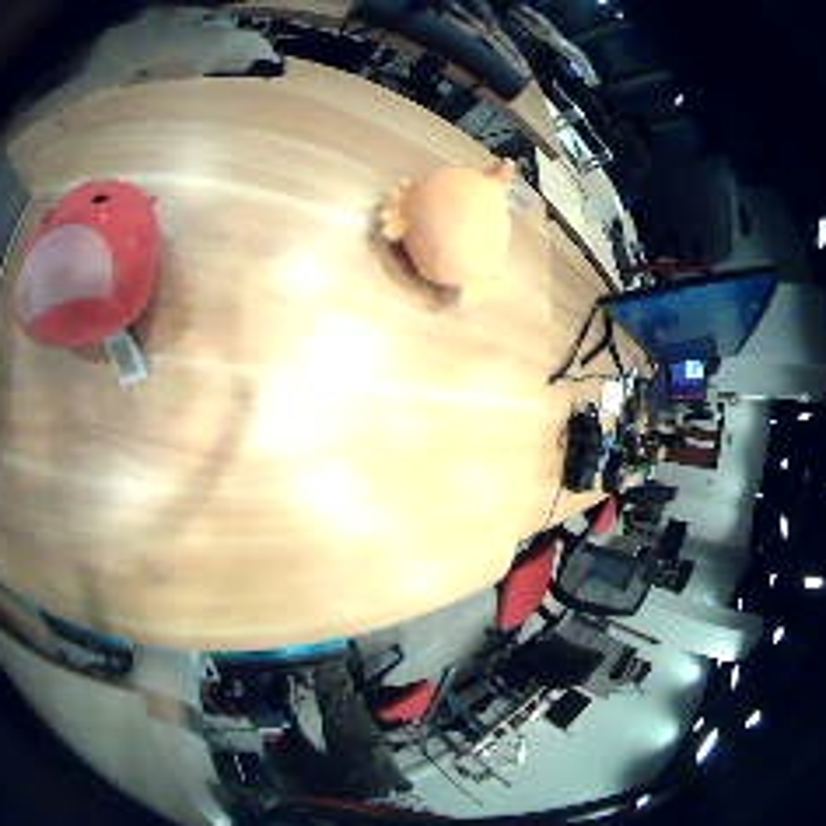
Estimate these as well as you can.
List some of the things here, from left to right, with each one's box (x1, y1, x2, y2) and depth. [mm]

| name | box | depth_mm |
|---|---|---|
| orange plush toy | [378, 161, 514, 294] | 199 |
| red chair | [497, 539, 564, 630] | 887 |
| red chair | [588, 494, 620, 536] | 1432 |

